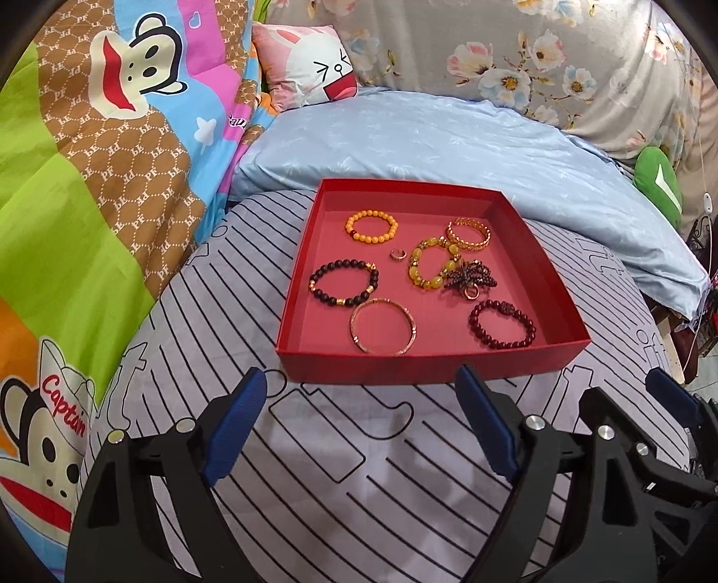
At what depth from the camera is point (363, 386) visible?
7.83 inches

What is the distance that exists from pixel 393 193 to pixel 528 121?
2.984 ft

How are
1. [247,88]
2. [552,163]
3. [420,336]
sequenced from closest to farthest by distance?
1. [420,336]
2. [247,88]
3. [552,163]

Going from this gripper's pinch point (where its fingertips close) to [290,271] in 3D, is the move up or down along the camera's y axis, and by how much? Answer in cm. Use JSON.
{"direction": "up", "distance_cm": 5.6}

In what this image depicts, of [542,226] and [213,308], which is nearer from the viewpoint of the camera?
[213,308]

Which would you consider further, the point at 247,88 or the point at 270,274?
the point at 247,88

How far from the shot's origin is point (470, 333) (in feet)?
0.754

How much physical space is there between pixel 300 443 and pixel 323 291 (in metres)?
0.140

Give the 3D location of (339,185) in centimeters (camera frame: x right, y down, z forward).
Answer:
(-2.4, -13.3, 32.7)

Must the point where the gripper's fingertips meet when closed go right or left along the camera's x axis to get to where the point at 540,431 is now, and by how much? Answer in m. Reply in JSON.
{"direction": "right", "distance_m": 0.054}

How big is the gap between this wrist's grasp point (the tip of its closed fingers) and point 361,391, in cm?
7.7

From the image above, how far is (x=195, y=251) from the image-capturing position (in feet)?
1.022

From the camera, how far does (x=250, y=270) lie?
282 millimetres

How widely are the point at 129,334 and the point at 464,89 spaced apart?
1.233 metres

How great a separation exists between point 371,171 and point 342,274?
19.3 centimetres

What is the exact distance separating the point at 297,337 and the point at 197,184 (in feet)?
0.923

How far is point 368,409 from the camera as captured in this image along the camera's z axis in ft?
0.613

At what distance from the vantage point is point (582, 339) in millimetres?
171

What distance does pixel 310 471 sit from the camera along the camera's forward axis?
15.6cm

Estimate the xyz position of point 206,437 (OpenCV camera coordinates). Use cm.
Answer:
(-4.6, 4.5, 6.6)

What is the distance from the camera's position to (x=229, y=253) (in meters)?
0.303

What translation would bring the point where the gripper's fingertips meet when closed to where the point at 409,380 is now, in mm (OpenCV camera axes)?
(38, 30, 62)

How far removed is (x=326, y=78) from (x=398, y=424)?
0.918m

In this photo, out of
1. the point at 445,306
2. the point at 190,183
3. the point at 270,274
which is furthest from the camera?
the point at 190,183

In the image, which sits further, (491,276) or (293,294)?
(491,276)

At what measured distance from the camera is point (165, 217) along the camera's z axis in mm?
259

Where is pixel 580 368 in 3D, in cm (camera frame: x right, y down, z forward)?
(21.7, 7.5, 19.7)
